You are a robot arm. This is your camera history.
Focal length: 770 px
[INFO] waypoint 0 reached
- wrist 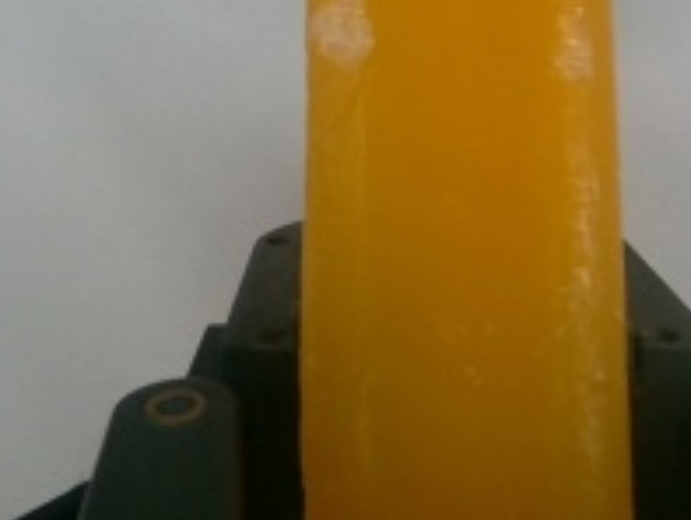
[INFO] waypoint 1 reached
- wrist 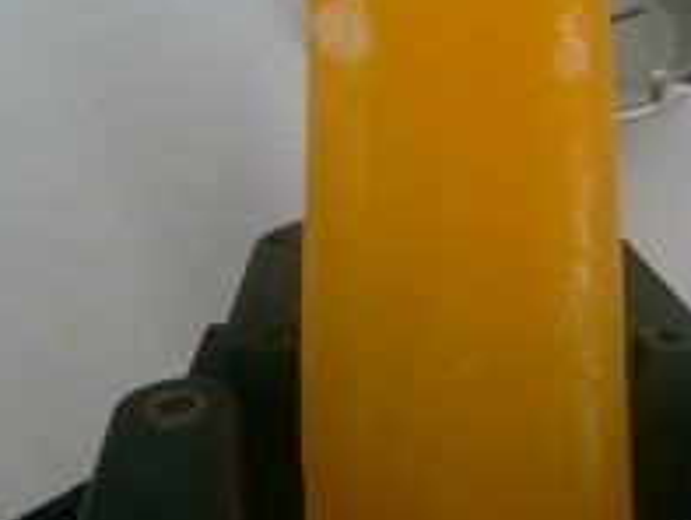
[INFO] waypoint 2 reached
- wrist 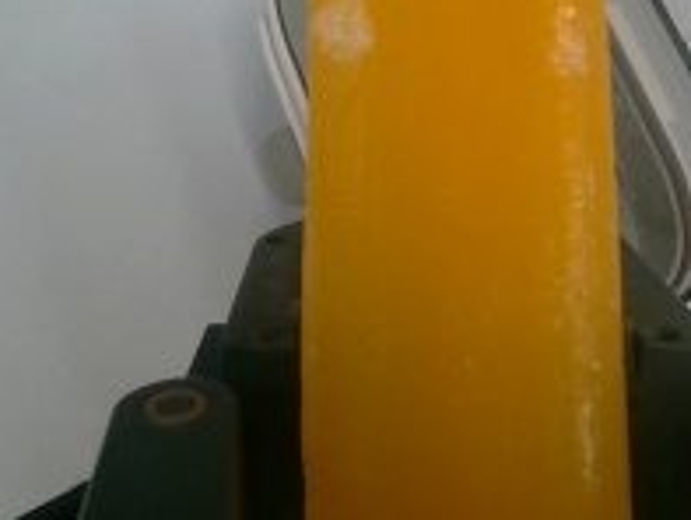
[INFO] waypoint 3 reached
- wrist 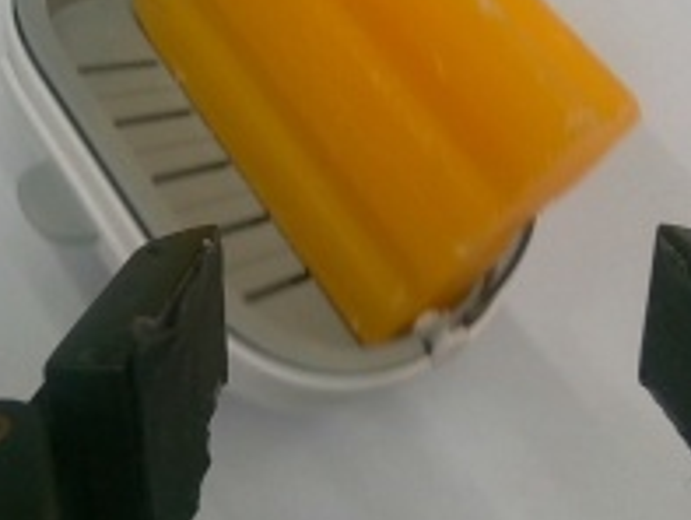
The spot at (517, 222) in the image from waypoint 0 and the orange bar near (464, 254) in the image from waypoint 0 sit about 0.005 m from each other.
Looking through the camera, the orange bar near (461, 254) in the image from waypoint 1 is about 0.067 m away.
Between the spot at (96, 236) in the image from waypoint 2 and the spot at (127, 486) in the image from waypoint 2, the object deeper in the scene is the spot at (96, 236) in the image from waypoint 2.
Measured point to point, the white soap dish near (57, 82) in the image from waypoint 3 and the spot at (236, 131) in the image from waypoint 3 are 0.039 m apart.
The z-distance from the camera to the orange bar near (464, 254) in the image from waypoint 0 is 0.066 m.
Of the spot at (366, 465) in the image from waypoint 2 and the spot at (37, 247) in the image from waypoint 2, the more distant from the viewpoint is the spot at (37, 247) in the image from waypoint 2.
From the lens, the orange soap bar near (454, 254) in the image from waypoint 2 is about 0.068 m away.
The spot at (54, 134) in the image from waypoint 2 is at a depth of 0.225 m.
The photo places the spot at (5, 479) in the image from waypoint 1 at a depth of 0.208 m.
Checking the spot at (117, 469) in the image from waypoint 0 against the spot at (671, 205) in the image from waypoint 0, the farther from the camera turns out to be the spot at (671, 205) in the image from waypoint 0.
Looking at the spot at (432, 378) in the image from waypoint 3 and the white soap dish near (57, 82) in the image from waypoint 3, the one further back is the spot at (432, 378) in the image from waypoint 3.
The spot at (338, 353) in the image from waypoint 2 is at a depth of 0.069 m.
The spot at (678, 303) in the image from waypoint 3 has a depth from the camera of 0.091 m.
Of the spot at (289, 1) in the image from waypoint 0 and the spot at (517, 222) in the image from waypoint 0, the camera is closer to the spot at (517, 222) in the image from waypoint 0.
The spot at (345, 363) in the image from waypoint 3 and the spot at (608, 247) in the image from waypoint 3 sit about 0.098 m from each other.
